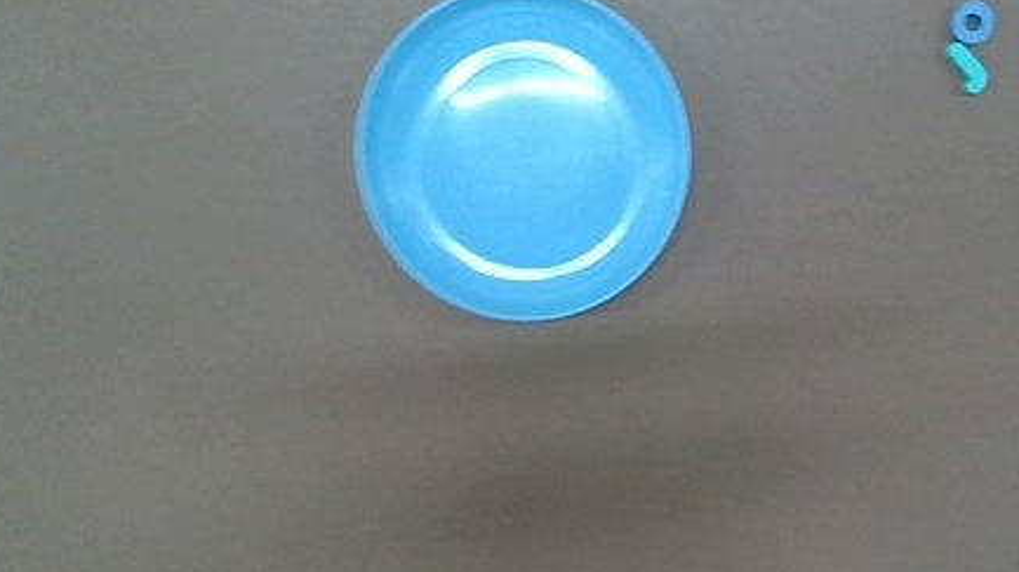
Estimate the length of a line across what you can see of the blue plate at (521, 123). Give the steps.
True size ~ 19.9 cm
Edges: (356, 151), (690, 151)
Apparent size = 690 - 356 = 334 px
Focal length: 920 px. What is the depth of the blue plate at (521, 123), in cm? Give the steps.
Distance = focal length * true size / apparent size = 920 * 19.9 / 334 = 54.8 cm
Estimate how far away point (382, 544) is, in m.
0.622
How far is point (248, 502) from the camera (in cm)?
61.2
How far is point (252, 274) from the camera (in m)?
0.576
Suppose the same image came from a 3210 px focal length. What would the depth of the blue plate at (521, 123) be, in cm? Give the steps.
Distance = focal length * true size / apparent size = 3210 * 19.9 / 334 = 191.3 cm
